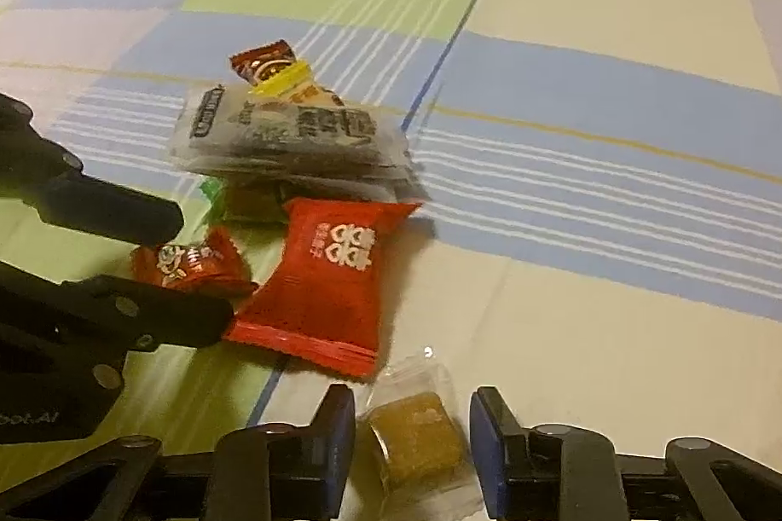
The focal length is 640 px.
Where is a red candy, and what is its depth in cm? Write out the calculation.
Location: (318, 311)
Opposite edges: (299, 357), (340, 201)
Size in pixels = sqrt((340 - 299)^2 + (357 - 201)^2) = 161 px
True size: about 5.1 cm
Depth = focal length * true size / size in pixels = 640 * 5.1 / 161 = 20.3 cm
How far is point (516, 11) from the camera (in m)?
0.344
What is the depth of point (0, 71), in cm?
33.7
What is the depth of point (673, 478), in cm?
8.2
